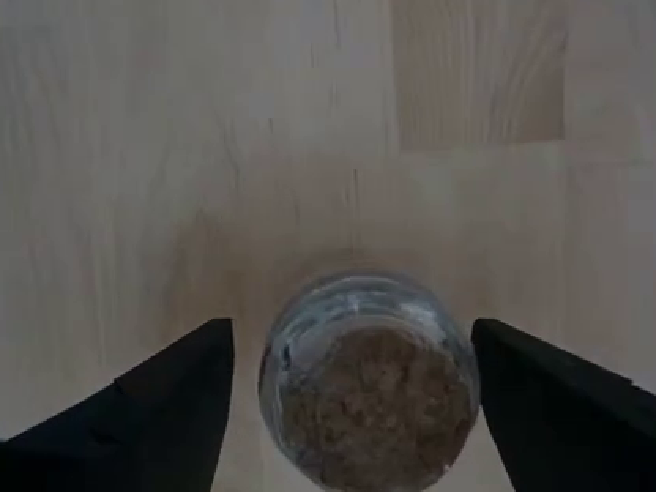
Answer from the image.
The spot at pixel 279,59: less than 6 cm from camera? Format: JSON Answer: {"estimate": false}
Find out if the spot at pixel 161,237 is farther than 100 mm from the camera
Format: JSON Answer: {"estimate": true}
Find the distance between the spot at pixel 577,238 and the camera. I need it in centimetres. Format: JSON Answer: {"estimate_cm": 14.4}
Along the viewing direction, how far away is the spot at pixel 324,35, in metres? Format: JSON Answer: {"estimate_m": 0.138}
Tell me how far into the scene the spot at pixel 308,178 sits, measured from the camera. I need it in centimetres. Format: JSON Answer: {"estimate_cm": 14.2}
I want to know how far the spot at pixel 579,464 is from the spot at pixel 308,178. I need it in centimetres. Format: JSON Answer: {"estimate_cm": 9.5}
